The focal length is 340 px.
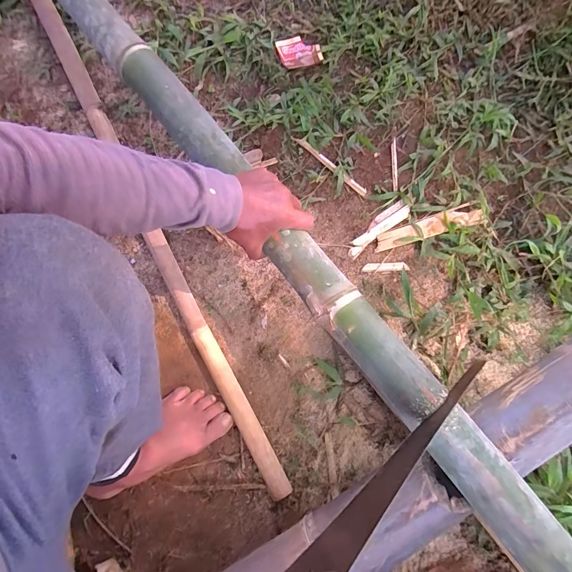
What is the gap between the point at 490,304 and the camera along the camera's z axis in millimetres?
623

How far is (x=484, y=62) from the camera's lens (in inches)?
28.92

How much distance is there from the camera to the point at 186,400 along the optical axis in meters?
0.552

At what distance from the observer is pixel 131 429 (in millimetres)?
397

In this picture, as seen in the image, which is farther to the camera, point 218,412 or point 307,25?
point 307,25

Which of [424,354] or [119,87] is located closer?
[424,354]

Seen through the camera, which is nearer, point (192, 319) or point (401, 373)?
point (401, 373)

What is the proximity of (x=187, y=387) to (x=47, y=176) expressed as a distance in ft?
1.268

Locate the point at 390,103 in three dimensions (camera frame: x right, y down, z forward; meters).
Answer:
(0.210, -0.369, 0.694)

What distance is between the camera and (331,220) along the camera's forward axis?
0.660 m

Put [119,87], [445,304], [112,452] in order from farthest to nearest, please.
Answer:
[119,87] → [445,304] → [112,452]

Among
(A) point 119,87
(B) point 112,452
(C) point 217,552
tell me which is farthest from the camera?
(A) point 119,87

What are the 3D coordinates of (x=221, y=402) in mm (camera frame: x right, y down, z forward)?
(-107, 194, 573)

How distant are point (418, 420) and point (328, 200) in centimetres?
42.4

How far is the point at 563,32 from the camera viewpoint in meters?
0.759

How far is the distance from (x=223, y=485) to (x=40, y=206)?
0.469m

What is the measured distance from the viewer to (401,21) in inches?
29.04

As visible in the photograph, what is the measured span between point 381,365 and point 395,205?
1.211ft

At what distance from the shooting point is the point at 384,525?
0.406m

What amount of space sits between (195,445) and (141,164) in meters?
0.404

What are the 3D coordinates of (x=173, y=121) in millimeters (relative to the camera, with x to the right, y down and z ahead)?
(-164, -240, 501)

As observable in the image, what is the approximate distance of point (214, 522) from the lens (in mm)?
532

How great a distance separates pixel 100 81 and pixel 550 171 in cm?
90.7
